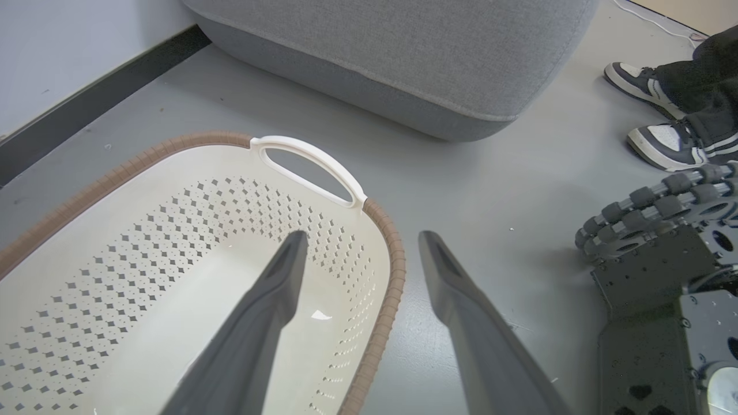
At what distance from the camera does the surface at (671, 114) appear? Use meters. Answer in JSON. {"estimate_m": 0.72}
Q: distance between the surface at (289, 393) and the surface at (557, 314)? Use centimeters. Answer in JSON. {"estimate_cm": 34}
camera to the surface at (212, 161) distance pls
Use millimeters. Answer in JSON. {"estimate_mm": 244}
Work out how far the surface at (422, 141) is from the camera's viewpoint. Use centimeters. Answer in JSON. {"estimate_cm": 50}
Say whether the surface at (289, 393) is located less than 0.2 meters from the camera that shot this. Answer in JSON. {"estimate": false}
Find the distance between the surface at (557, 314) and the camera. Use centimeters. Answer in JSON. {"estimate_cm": 36}
